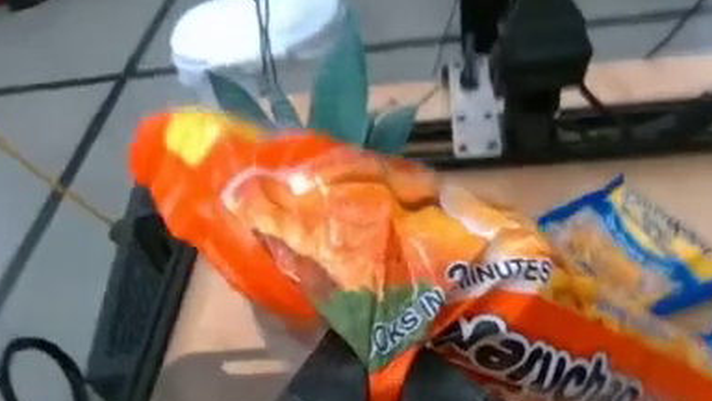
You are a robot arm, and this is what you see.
(1) Which of the potted plant at (342,91) and the orange packet at (368,348) is at the front, depth-wise?
Solution: The orange packet.
(2) Which of pixel (108,64) and pixel (280,229) is at the front, depth-wise?
Solution: Pixel (280,229).
(3) Which of pixel (23,245) and pixel (470,322) is at the front, depth-wise?
Solution: Pixel (470,322).
(4) Which of pixel (69,296) and pixel (97,359) is at the front, depth-wise?
Solution: Pixel (97,359).
(5) What distance is pixel (95,186) from the camera at? Measure in mm. Roughly is fine. Write numbers in words.
Solution: Two thousand two hundred millimetres.
(6) Determine the distance from pixel (108,64) to pixel (95,186). Measure in mm. Roughly is fine. Write numbers in words.
Solution: Nine hundred thirty-six millimetres.
(7) What's the spatial distance between the orange packet at (368,348) and the potted plant at (342,91)? Measure in mm. Roughly is fine. Write numbers in words.
Solution: Four hundred twenty-five millimetres.
